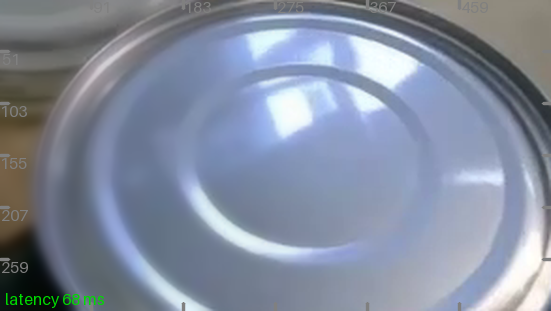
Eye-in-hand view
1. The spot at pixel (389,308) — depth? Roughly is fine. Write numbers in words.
nine centimetres
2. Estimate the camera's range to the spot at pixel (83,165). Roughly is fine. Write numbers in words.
nine centimetres
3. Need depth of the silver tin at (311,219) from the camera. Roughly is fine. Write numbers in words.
nine centimetres
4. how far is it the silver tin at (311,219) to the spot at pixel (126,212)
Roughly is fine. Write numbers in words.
three centimetres
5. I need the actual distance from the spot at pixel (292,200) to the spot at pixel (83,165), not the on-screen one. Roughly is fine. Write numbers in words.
three centimetres
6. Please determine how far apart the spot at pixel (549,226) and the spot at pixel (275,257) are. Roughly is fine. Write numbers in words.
four centimetres
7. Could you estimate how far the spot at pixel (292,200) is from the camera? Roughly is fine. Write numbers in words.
nine centimetres
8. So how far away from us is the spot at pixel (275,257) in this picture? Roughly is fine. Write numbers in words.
nine centimetres
